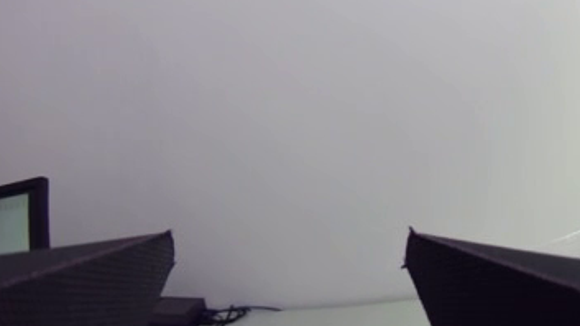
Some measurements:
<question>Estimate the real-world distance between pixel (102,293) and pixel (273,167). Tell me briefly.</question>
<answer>Somewhere around 812 millimeters.</answer>
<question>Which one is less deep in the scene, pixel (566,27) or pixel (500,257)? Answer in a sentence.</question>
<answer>Pixel (500,257) is closer to the camera.</answer>
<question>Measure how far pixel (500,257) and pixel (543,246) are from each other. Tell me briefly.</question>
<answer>Estimated: 900 millimeters.</answer>
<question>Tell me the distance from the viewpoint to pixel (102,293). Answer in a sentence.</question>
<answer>The camera is 73 millimeters from pixel (102,293).</answer>
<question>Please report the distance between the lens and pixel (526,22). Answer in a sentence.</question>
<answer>It's 706 millimeters away.</answer>
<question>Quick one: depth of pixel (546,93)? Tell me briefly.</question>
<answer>Somewhere near 712 millimeters.</answer>
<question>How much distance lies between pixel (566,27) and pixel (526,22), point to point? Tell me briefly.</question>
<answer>116 millimeters or so.</answer>
